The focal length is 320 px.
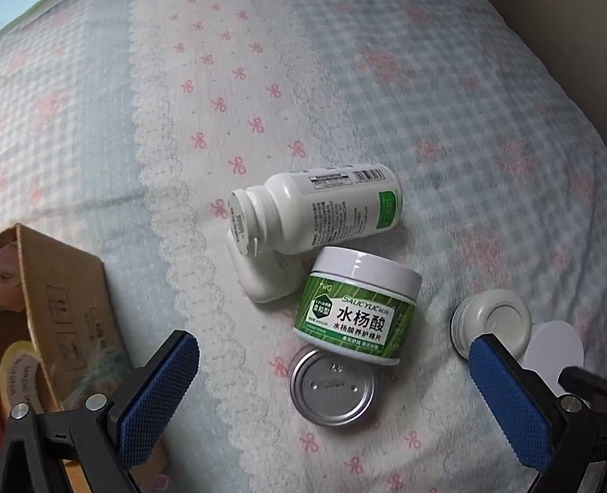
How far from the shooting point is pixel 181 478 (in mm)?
186

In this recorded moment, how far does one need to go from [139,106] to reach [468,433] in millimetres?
394

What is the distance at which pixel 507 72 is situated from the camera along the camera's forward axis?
0.278m

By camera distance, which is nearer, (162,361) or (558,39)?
(162,361)

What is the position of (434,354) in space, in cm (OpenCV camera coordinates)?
(9.7, 8.2, 21.7)

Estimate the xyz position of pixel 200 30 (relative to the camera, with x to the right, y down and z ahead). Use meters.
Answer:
(-0.114, -0.223, 0.268)

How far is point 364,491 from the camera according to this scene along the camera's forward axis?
0.618ft

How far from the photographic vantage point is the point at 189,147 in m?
0.239

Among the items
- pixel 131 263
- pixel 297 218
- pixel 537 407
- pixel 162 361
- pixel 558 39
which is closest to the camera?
pixel 537 407

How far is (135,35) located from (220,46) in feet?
0.375

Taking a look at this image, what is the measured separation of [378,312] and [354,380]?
0.166ft

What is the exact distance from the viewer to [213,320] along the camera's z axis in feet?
0.714

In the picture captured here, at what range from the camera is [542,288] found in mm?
226

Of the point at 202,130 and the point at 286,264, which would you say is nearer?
the point at 286,264

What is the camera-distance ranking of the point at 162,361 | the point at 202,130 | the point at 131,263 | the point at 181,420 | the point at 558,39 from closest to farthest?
the point at 162,361 → the point at 181,420 → the point at 131,263 → the point at 202,130 → the point at 558,39

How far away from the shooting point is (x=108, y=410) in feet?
0.225

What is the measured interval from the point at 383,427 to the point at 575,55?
25.69 inches

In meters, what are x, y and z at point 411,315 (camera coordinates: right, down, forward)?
(0.061, 0.040, 0.175)

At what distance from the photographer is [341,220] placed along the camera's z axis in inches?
7.22

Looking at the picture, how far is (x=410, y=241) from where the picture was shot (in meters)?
0.233

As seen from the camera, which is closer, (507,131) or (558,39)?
(507,131)

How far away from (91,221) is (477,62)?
41.3cm

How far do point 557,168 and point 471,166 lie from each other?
0.118 m
